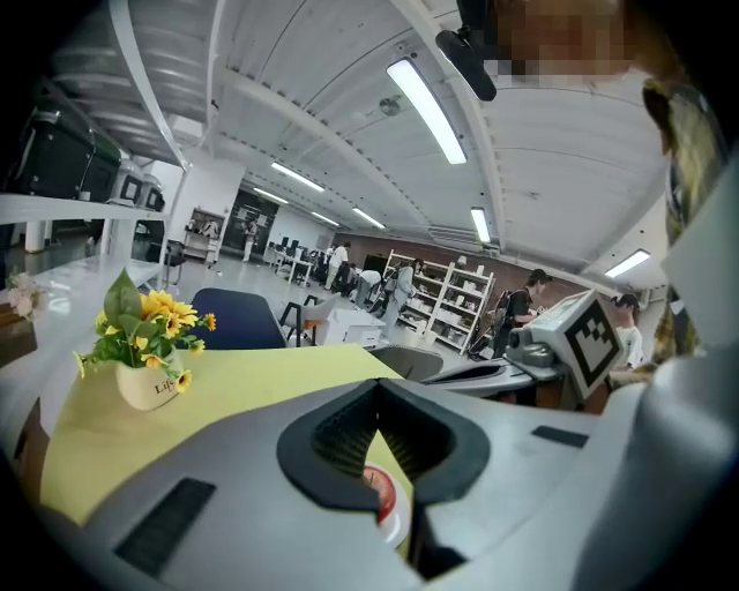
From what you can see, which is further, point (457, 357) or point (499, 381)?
point (457, 357)

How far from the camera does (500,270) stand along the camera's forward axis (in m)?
3.538

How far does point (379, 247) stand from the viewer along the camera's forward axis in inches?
205.80

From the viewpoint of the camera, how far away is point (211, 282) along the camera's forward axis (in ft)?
8.316

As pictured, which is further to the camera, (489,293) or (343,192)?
(343,192)

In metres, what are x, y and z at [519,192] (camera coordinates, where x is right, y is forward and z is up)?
(2.078, 1.826, 1.448)

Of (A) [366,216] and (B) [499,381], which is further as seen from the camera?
(A) [366,216]

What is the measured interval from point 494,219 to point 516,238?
76.6 centimetres

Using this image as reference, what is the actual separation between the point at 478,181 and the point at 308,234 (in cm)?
434.8

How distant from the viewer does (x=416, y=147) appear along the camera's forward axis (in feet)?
6.325

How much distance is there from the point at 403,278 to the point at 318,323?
1727 mm

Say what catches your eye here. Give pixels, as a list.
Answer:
- apple (380, 494)
- plate (400, 522)

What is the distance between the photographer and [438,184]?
258.3 cm

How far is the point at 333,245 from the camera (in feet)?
16.864

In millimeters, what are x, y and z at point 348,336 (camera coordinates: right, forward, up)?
(-290, 2062, -512)

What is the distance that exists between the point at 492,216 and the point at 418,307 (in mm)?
2703

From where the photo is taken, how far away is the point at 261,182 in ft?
13.459

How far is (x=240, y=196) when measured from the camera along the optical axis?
13.525ft
